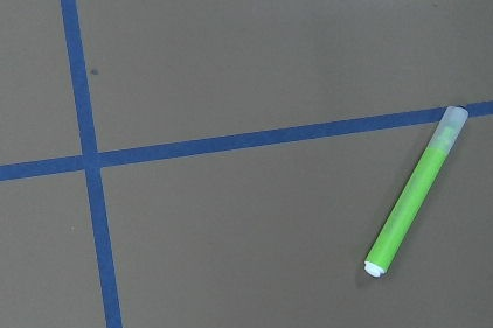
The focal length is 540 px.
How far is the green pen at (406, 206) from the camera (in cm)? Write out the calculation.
True span ≈ 13.9 cm
Endpoints: (370, 275), (459, 106)
Apparent span = √((459 - 370)² + (275 - 106)²) = 191 px
Depth = focal length · true span / apparent span = 540 · 13.9 / 191 = 39.3 cm
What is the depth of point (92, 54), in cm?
36.8
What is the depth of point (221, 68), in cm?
37.9
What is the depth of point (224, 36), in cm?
38.0
